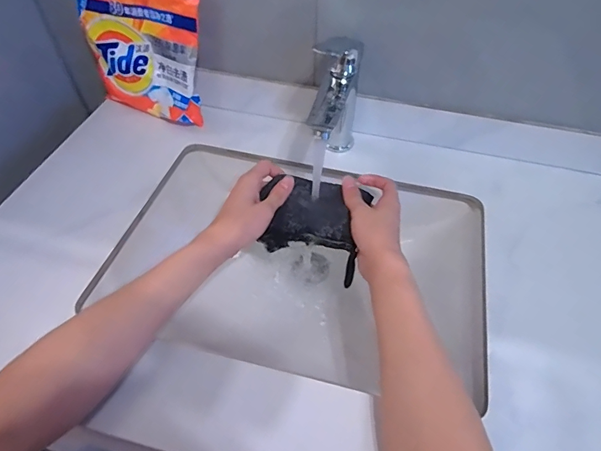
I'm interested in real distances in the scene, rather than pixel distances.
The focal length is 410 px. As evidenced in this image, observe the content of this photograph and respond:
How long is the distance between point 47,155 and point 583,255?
0.726 metres

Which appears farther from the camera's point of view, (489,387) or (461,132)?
(461,132)

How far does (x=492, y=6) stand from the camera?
544 mm

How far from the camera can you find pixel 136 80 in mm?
640

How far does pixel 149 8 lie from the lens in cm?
55.4

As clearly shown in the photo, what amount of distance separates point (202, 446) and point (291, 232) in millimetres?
241

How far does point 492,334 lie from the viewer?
0.430 meters

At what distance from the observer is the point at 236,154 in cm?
62.2

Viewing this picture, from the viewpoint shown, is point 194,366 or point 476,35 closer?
point 194,366

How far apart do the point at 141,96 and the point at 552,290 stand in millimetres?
622

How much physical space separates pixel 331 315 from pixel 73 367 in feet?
1.075

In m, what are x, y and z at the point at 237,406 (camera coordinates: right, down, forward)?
(-0.058, 0.169, 0.385)

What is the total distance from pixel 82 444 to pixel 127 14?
699 millimetres

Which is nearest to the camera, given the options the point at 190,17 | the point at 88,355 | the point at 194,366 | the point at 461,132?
the point at 88,355

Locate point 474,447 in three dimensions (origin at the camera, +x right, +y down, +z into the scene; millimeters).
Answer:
(131, 167, 302)

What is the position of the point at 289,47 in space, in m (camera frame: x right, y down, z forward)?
(-0.015, -0.259, 0.595)

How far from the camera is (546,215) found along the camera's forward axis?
52.0 centimetres

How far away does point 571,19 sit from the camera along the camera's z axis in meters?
0.515

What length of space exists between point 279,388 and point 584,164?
535mm

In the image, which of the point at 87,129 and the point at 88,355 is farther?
the point at 87,129

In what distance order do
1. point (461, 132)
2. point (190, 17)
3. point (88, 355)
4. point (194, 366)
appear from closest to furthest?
point (88, 355)
point (194, 366)
point (190, 17)
point (461, 132)

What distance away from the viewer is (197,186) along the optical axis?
63.8cm

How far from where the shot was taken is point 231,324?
56.4 centimetres
